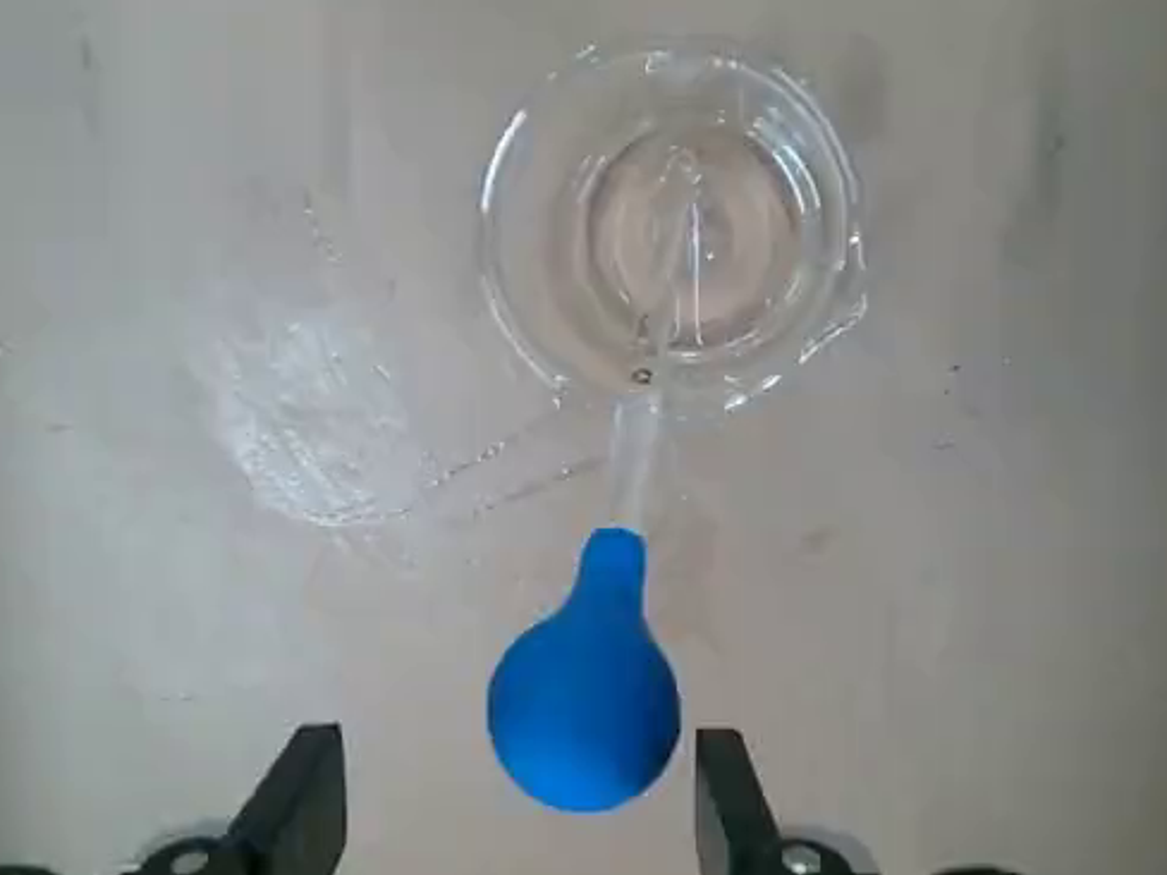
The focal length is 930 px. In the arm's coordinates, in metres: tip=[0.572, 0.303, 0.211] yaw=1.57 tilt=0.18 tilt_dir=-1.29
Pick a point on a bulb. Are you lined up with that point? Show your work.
Bulb: pixel (584, 701)
Where the gripper would land: (524, 761)
Error right in the image ≈ 0.011 m
Error up in the image ≈ 0.013 m
Image right, in the arm's axes = (cos(yaw), sin(yaw)) = (cos(1.57), sin(1.57)) = (0.001, 1.000)
Image up, in the arm's axes = (-sin(yaw), cos(yaw)) = (-1.000, 0.001)
Move = error right × image right + error up × image up = 0.011 × (0.001, 1.000) + 0.013 × (-1.000, 0.001) = (-0.013, 0.011) m
New position = tip + move = (0.572, 0.303) + (-0.013, 0.011) = (0.559, 0.314) m
Distance to move = √((-0.013)² + 0.011²) = 0.017 m
Lined up (within 0.02 m)? 0.017 < 0.02, so yes
